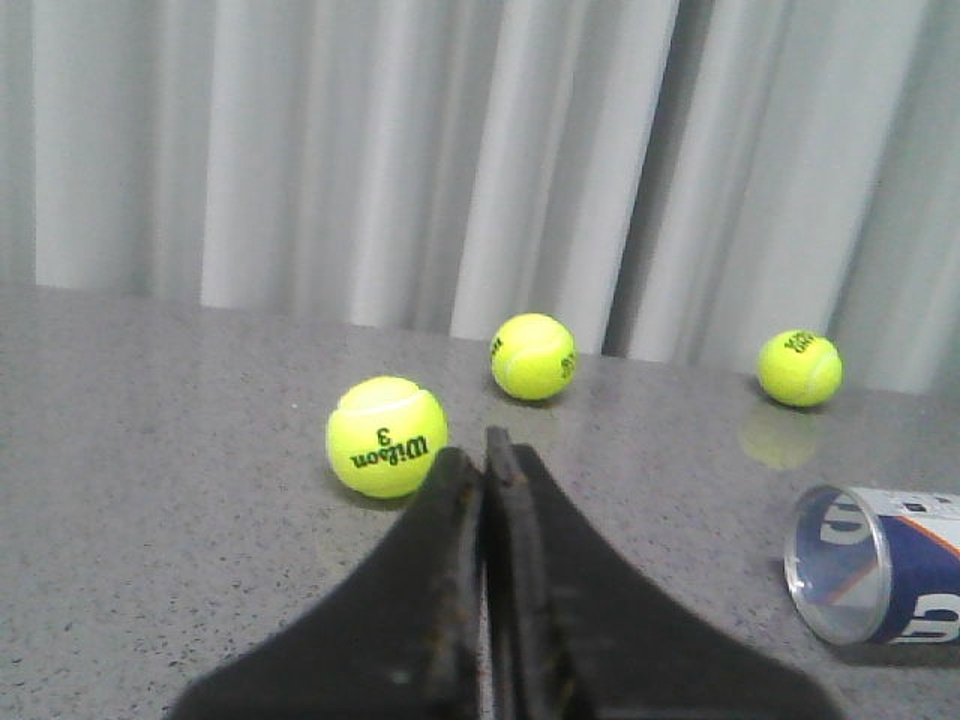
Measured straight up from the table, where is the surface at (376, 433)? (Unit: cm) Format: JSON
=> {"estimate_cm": 4.9}
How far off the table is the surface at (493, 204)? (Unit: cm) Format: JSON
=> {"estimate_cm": 12.7}
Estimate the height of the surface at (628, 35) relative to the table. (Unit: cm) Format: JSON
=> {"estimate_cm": 27.9}
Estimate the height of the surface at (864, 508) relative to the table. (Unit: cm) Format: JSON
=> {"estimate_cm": 7.1}
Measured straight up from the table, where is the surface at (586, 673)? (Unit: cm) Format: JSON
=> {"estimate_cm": 19.2}
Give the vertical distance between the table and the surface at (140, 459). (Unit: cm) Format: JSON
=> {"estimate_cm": 0.0}
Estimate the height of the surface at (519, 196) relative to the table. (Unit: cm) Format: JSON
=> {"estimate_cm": 13.5}
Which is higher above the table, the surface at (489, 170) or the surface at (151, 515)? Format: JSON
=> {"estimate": "surface at (489, 170)"}
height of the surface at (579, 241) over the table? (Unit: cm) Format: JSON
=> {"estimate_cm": 10.1}
